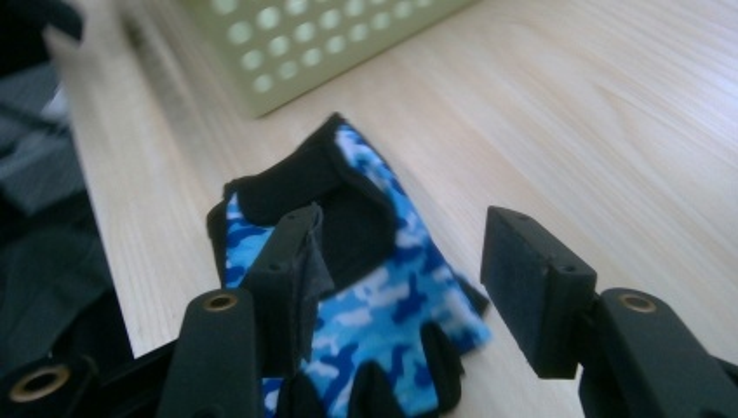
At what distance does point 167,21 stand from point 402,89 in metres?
0.192

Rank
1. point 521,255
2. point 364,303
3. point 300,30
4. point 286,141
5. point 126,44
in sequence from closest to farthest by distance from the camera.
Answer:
1. point 521,255
2. point 364,303
3. point 300,30
4. point 286,141
5. point 126,44

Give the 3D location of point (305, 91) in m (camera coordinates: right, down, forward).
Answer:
(-0.037, -0.068, 0.221)

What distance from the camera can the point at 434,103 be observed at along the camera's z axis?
209 mm

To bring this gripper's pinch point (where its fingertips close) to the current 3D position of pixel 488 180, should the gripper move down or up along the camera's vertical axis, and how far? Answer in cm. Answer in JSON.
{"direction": "up", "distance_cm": 2.0}

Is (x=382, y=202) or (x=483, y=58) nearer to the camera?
(x=382, y=202)

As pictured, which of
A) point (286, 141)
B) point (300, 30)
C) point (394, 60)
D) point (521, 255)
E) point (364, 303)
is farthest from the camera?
point (394, 60)

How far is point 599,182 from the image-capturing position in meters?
0.175

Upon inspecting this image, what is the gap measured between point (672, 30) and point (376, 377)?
24.8 cm

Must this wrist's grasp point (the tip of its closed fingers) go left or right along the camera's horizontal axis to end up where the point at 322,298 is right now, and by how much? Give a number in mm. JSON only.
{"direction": "left", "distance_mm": 25}

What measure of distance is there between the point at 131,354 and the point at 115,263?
121 millimetres

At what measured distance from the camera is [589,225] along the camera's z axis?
165mm

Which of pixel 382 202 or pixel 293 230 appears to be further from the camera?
pixel 382 202

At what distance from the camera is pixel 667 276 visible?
0.151 metres

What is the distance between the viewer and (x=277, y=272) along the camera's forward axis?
71 mm

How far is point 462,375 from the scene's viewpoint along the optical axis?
14.2 cm

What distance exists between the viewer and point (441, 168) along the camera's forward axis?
188mm

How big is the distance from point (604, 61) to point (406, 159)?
0.126 metres

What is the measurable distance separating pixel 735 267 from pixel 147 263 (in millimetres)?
255

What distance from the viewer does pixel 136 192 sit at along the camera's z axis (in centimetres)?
20.4

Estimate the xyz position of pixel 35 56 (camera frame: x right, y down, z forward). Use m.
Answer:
(-1.032, -0.473, 1.168)

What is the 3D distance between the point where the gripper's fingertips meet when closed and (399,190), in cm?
3.5

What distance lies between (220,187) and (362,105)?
0.090 meters

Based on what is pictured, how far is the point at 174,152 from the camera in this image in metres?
0.215

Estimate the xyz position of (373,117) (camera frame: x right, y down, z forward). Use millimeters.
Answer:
(3, -50, 209)

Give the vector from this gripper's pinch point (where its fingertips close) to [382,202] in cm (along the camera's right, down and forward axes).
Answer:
(-0.4, -0.9, 3.0)

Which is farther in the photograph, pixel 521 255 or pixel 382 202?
pixel 382 202
